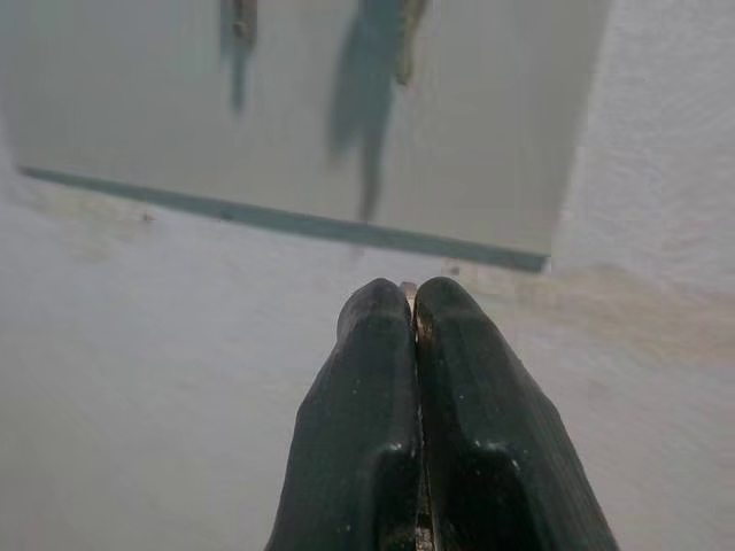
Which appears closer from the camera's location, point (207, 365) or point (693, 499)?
point (693, 499)

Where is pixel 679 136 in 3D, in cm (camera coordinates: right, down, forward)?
(11.0, -4.6, 16.5)

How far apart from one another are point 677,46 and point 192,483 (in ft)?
1.365

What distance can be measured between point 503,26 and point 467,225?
77 mm

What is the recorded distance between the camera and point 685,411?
206 mm

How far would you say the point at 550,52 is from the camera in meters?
0.167

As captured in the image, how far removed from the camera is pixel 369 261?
0.229 metres

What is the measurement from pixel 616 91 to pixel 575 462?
0.149 metres

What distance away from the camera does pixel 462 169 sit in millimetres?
193

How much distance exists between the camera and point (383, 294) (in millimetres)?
87

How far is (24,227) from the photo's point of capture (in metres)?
0.321

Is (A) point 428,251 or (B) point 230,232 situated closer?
(A) point 428,251

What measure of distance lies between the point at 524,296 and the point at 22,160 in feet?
1.011

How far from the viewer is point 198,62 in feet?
0.709

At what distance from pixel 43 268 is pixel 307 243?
8.77 inches

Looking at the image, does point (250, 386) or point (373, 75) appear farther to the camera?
point (250, 386)

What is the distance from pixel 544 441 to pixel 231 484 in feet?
1.173

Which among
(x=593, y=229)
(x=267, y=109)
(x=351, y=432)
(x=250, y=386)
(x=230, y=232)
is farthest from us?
(x=250, y=386)

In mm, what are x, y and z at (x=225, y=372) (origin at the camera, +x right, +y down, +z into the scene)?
(-93, 69, 307)

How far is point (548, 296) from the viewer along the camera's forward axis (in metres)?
0.206

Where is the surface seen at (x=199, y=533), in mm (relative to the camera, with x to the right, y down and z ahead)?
(-148, 235, 411)

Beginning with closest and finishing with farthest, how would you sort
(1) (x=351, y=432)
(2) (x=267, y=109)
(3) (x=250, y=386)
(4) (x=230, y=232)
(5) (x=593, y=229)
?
(1) (x=351, y=432)
(5) (x=593, y=229)
(2) (x=267, y=109)
(4) (x=230, y=232)
(3) (x=250, y=386)

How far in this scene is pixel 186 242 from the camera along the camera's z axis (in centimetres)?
27.1
